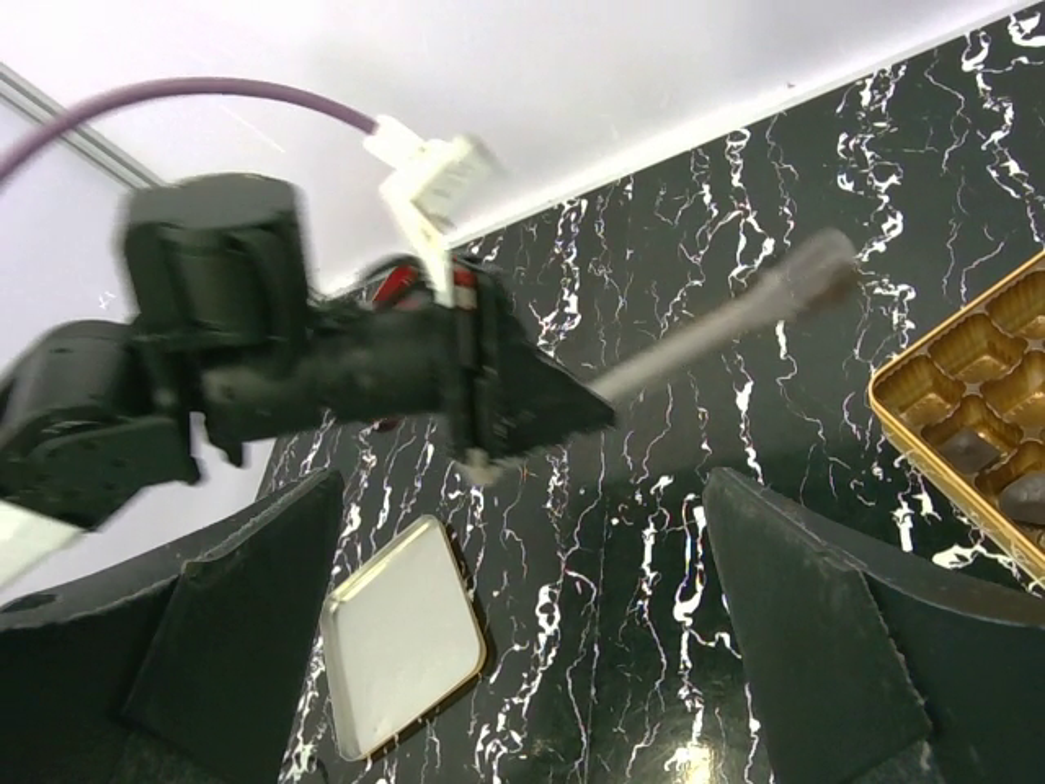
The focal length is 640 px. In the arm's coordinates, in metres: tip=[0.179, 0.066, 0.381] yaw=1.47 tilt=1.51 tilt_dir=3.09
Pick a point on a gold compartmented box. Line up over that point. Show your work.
Gold compartmented box: at (959, 400)
Spot straight below the gripper: (865, 715)
Offset right in the picture ≈ 0.116 m
Offset up in the picture ≈ 0.173 m
Picture right, in the arm's axes = (cos(yaw), sin(yaw)) = (cos(1.47), sin(1.47)) = (0.101, 0.995)
Picture up, in the arm's axes = (-sin(yaw), cos(yaw)) = (-0.995, 0.101)
Move = offset right * picture right + offset up * picture up = 0.116 * (0.101, 0.995) + 0.173 * (-0.995, 0.101) = (-0.160, 0.133) m
Goal = tip + move = (0.179, 0.066) + (-0.160, 0.133) = (0.019, 0.199) m
Distance to move = sqrt((-0.160)^2 + 0.133^2) = 0.208 m
Already lined up (within 0.02 m)? 0.208 >= 0.02, so no
